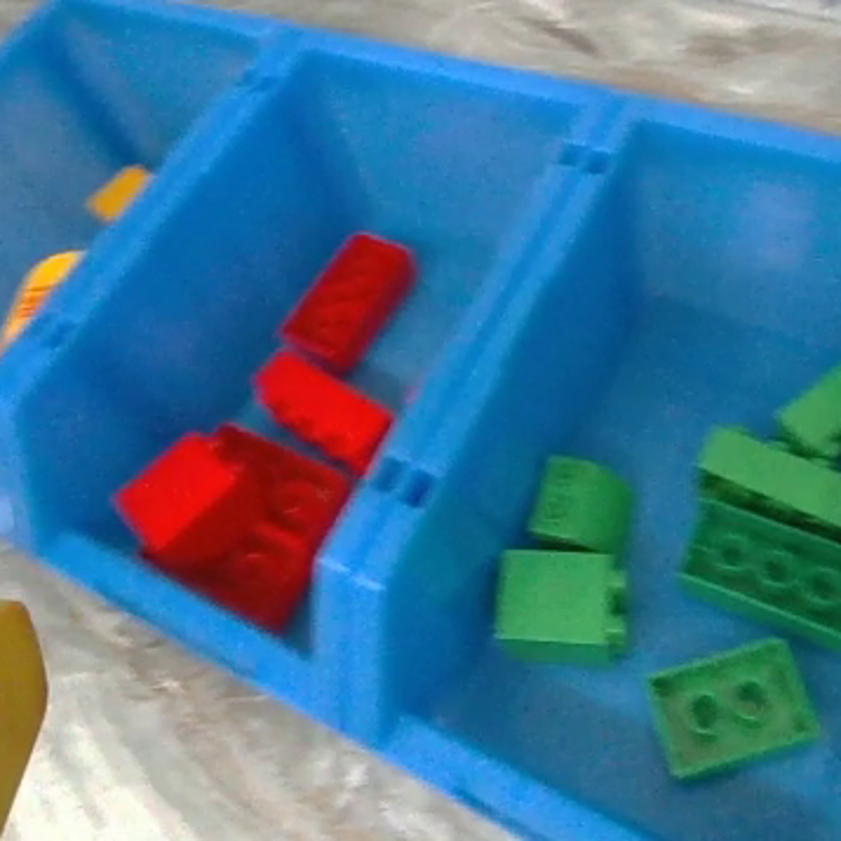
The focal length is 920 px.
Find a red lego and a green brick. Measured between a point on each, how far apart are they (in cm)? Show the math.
Red lego: pixel (358, 290), depth ≈ 43.1 cm
Green brick: pixel (734, 708), depth ≈ 30.4 cm
Difference in the image plane ≈ 20.0 cm
Depth difference = 43.1 − 30.4 = 12.7 cm
Total distance = √(difference in the image plane² + depth difference²) = √(20.0² + 12.7²) = 23.7 cm
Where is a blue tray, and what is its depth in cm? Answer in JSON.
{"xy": [647, 268], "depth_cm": 40.0}
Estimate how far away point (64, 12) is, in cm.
46.4
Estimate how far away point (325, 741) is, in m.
0.340
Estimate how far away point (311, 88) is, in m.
0.412
